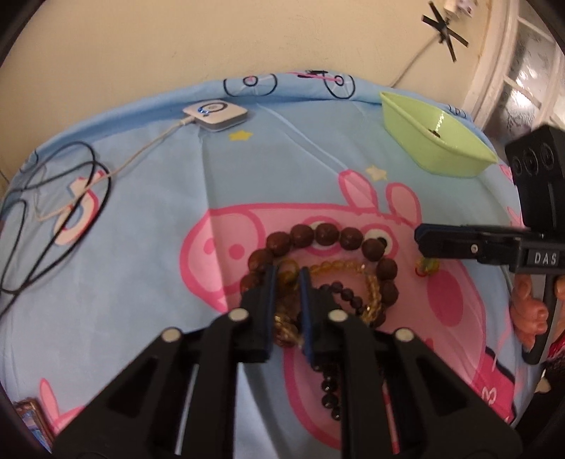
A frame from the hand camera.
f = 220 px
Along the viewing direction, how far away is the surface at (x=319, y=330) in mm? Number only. 74
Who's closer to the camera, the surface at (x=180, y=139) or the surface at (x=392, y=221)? surface at (x=392, y=221)
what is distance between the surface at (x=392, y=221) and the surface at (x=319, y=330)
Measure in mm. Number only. 135
